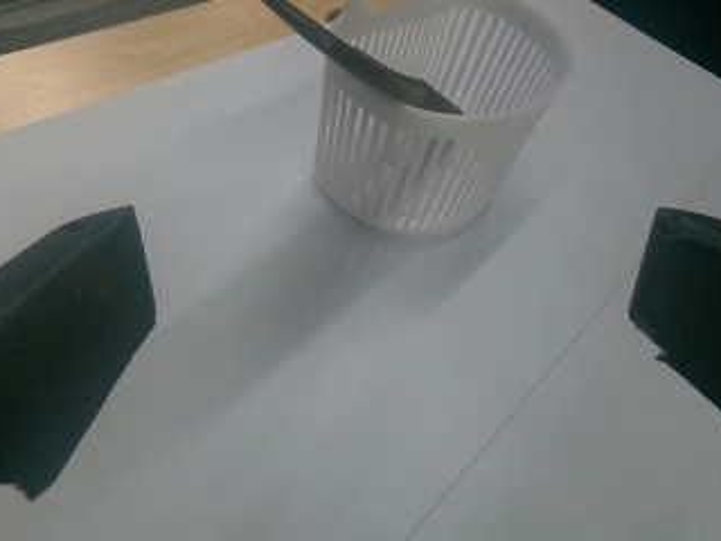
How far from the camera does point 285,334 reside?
0.782ft

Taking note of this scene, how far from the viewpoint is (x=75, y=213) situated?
0.839 feet

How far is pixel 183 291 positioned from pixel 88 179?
0.302ft

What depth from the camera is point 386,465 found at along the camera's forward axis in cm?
21.2

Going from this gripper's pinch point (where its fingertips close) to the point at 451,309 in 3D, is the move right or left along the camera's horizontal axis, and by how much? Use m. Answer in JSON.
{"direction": "right", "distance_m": 0.045}

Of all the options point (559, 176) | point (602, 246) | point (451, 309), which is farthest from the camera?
point (559, 176)

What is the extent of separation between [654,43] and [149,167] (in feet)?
1.640

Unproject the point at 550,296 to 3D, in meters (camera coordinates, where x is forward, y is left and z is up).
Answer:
(0.283, -0.110, -0.015)

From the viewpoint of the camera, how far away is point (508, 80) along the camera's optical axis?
29.7 cm

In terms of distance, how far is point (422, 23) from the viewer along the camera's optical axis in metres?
0.274

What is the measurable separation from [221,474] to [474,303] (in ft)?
0.505

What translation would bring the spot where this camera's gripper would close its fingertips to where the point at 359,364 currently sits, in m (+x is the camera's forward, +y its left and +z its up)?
(0.129, 0.005, -0.050)

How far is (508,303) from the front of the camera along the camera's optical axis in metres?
0.274

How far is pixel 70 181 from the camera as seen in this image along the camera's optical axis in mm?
266

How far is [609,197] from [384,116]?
0.211 metres

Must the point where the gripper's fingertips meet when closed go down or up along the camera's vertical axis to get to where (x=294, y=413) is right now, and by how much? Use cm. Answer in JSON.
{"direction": "down", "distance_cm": 6.8}

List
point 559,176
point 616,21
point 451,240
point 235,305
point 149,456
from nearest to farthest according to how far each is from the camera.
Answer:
point 149,456, point 235,305, point 451,240, point 559,176, point 616,21

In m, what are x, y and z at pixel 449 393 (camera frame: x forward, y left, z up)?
(0.237, -0.043, -0.060)

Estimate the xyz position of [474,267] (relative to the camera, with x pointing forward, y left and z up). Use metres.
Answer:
(0.285, -0.066, 0.002)

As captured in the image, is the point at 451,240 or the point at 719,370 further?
the point at 451,240

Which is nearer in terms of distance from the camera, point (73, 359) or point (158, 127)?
point (73, 359)

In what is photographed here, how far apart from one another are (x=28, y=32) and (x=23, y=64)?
127.7 centimetres

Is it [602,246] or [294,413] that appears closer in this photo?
[294,413]

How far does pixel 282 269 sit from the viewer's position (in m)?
0.259

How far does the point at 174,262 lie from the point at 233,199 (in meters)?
0.053

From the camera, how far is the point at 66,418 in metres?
0.065

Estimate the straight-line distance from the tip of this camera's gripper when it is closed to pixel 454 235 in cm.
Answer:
19.5
